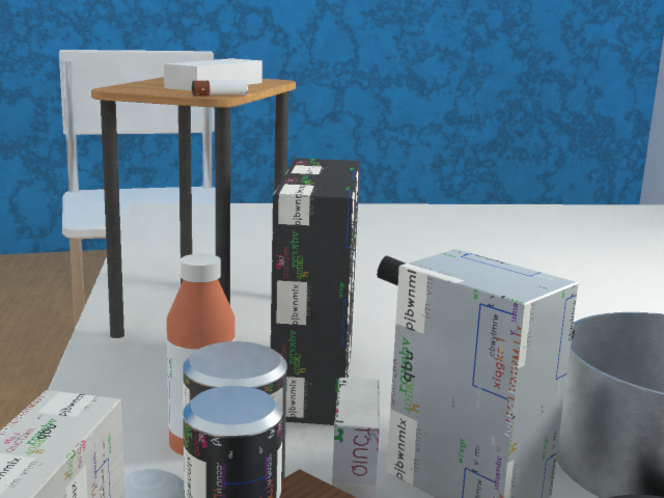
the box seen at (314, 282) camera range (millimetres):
669
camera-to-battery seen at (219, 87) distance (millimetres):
763
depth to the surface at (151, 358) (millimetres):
819
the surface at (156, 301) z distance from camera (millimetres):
973
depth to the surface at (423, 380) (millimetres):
594
